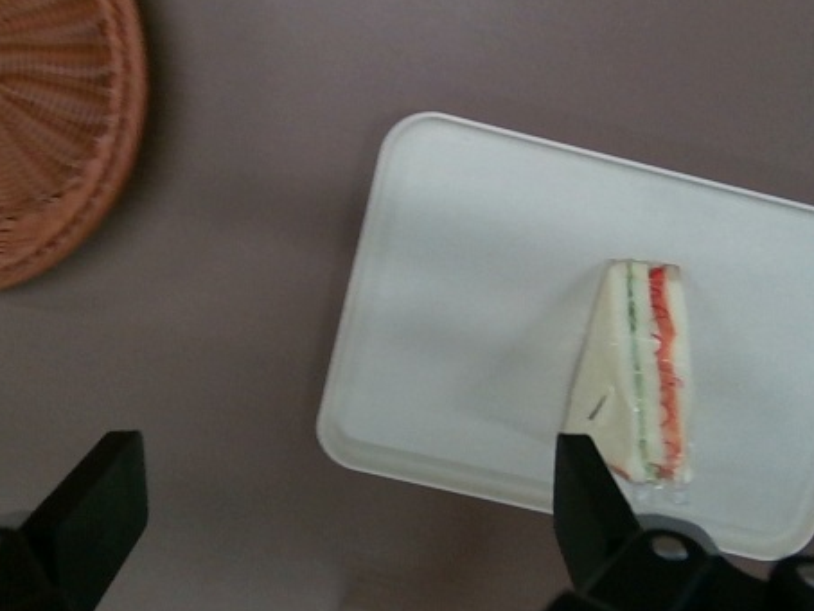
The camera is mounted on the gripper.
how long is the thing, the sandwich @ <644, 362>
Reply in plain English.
144 mm, roughly.
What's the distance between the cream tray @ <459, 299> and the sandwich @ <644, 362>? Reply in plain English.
Around 129 mm.
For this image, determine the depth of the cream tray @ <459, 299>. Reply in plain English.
That's 489 mm.
